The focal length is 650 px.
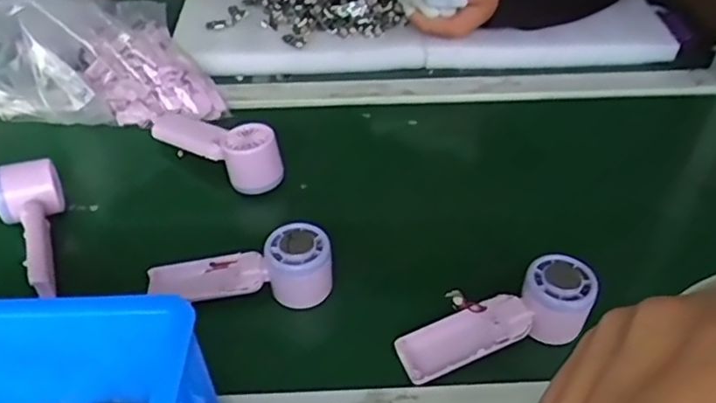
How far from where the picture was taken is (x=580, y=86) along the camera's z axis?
31.64 inches

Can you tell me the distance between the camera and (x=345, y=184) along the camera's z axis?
0.89 m

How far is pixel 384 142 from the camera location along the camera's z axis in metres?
0.87

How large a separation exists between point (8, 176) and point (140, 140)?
6.17 inches

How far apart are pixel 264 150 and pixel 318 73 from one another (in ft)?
0.71

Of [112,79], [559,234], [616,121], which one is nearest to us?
[112,79]

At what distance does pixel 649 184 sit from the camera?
3.012 ft

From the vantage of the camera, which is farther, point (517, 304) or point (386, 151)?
point (386, 151)

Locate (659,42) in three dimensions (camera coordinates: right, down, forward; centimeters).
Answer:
(38.6, -20.4, 83.3)

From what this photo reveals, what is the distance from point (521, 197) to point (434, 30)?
0.27 metres

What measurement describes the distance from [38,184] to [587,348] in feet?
1.85

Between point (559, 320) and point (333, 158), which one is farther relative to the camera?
point (333, 158)

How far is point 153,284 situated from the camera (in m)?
0.58

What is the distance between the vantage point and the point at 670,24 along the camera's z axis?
874 millimetres

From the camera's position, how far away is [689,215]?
933 mm

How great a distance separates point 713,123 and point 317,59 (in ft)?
1.72

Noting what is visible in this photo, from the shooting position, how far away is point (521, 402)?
1.609ft

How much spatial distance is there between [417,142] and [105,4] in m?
0.44

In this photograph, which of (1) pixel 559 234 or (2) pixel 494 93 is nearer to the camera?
(2) pixel 494 93

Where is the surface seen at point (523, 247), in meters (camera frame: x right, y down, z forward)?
(0.244, 0.068, 0.957)

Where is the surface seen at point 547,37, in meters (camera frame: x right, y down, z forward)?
(0.238, -0.206, 0.816)

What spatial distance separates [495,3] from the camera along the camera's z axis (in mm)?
803

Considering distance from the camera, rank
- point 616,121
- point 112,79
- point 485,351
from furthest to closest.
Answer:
point 616,121, point 112,79, point 485,351
